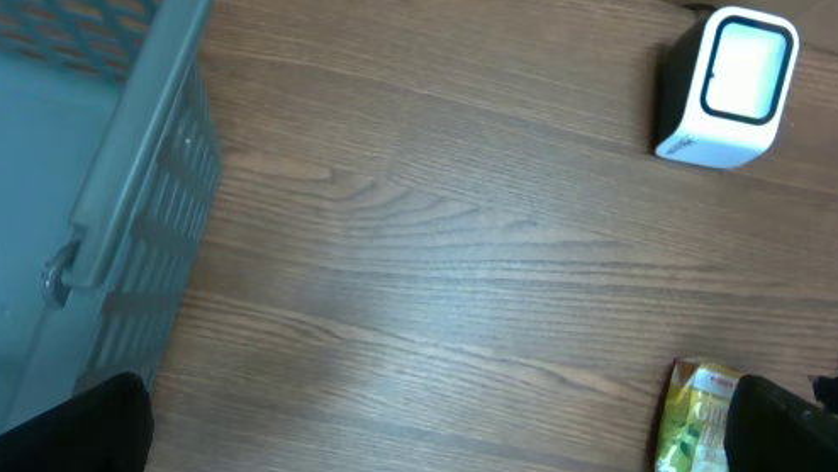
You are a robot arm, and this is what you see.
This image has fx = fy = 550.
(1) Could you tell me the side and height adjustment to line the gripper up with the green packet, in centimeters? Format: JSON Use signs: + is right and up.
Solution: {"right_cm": 20.9, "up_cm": -30.7}
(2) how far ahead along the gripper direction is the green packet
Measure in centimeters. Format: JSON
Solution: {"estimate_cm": 23.6}
